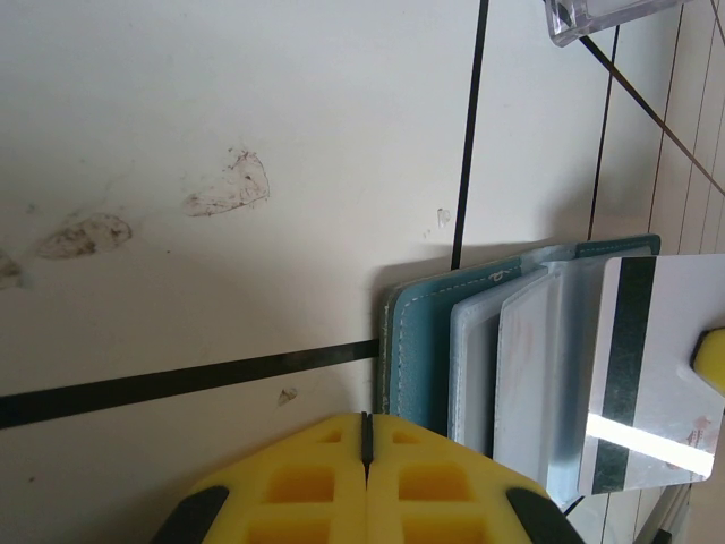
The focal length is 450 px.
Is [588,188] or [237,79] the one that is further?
[588,188]

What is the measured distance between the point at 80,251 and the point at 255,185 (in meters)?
0.027

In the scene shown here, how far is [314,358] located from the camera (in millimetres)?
86

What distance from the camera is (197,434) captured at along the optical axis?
7.0 centimetres

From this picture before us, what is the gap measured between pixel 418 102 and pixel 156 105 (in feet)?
0.188

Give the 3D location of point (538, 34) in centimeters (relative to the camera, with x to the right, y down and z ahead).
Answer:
(5.3, -7.2, 13.2)

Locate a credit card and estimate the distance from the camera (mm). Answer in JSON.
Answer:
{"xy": [651, 374], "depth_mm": 150}

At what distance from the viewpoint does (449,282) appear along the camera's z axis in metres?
0.105

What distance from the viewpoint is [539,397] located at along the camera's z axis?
0.132 m

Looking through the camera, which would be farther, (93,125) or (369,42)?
(369,42)

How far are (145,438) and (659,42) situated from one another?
0.925 feet

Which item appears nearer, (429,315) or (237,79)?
(237,79)

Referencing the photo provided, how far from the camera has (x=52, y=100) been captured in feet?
0.169

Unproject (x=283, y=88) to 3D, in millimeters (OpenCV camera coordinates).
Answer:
(-13, -30, 73)

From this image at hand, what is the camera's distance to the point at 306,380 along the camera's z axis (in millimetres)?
85

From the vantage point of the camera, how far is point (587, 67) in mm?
162

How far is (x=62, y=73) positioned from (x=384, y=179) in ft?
0.189

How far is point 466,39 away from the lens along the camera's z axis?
10.7cm
